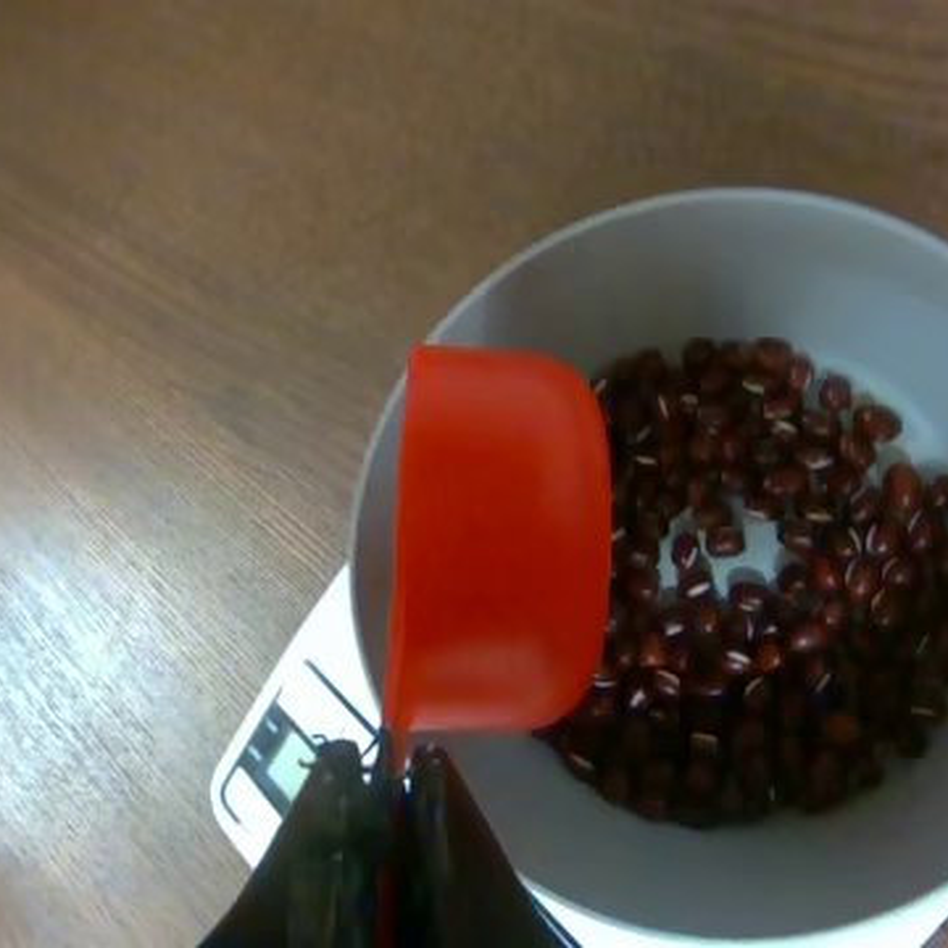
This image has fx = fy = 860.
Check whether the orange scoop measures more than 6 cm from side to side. No
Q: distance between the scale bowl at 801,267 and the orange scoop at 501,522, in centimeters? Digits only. 8.2
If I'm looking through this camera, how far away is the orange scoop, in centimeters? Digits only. 10.8
